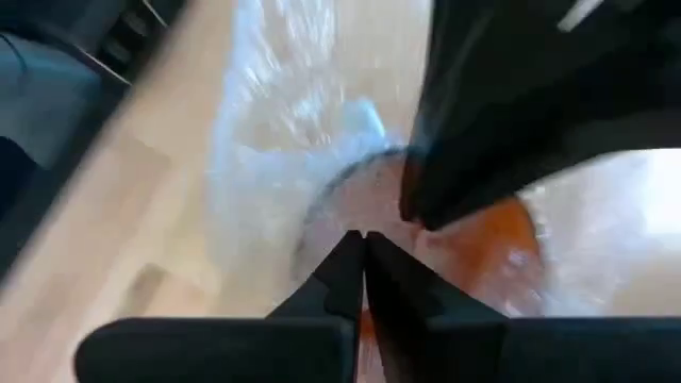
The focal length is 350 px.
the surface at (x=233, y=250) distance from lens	0.182 metres.
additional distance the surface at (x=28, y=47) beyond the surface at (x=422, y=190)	0.089 metres.
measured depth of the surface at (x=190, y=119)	0.183 metres.
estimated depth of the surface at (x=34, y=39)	0.173 metres.
